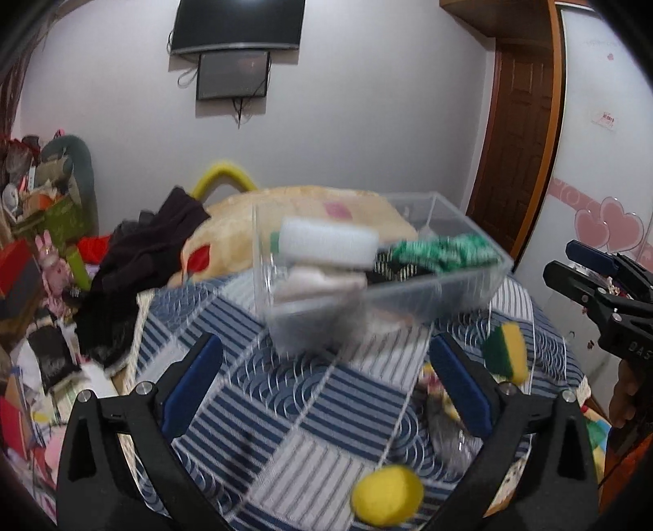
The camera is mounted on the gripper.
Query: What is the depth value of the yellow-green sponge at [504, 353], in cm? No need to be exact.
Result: Its depth is about 18 centimetres.
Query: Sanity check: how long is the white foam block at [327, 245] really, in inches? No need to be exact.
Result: Roughly 3 inches.
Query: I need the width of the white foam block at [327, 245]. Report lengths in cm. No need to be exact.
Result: Looks like 4 centimetres.
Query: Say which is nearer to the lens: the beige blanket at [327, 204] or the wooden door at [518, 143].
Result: The beige blanket.
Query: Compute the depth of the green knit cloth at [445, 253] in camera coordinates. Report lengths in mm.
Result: Approximately 227 millimetres.
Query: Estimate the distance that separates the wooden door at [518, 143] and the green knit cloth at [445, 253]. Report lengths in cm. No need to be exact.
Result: ~203 centimetres
